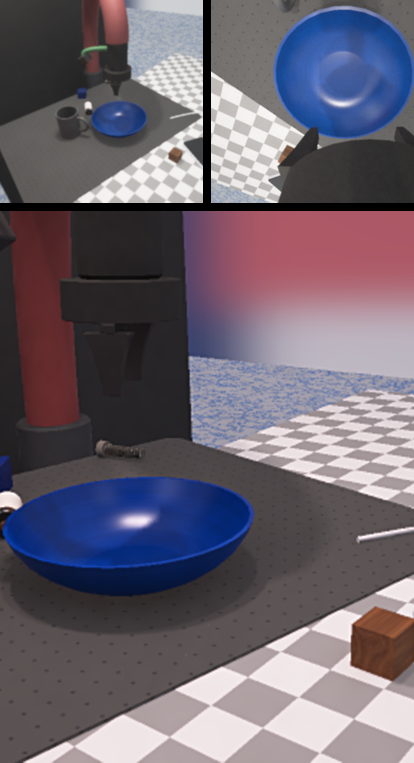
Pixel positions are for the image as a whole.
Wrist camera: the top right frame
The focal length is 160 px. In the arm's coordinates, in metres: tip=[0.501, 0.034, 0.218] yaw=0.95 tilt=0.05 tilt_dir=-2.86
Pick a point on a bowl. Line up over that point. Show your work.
Bowl: pixel (344, 72)
Where the gripper would land: (352, 75)
Error right in the picture ≈ -0.012 m
Error up in the picture ≈ 0.005 m
Picture right, in the arm's axes = (cos(yaw), sin(yaw)) = (cos(0.95), sin(0.95)) = (0.582, 0.813)
Picture up, in the arm's axes = (-sin(yaw), cos(yaw)) = (-0.813, 0.582)
Move = error right · picture right + error up · picture up = -0.012 · (0.582, 0.813) + 0.005 · (-0.813, 0.582) = (-0.011, -0.007) m
Target = tip + move = (0.501, 0.034) + (-0.011, -0.007) = (0.490, 0.027) m
Length of the move = √((-0.011)² + (-0.007)²) = 0.013 m
Lined up before the move (within 0.02 m)? 0.013 < 0.02, so yes
